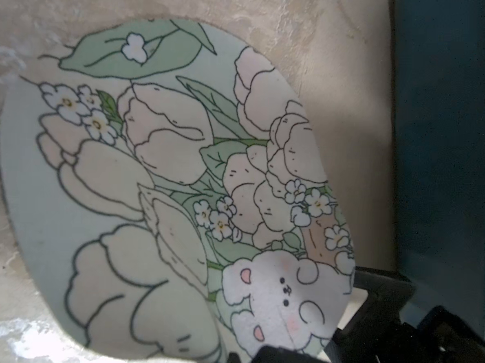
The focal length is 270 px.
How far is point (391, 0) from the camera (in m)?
0.18
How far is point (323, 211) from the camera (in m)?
0.18
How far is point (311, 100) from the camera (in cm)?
16.7
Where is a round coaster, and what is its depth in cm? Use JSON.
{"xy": [202, 221], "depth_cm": 13.6}
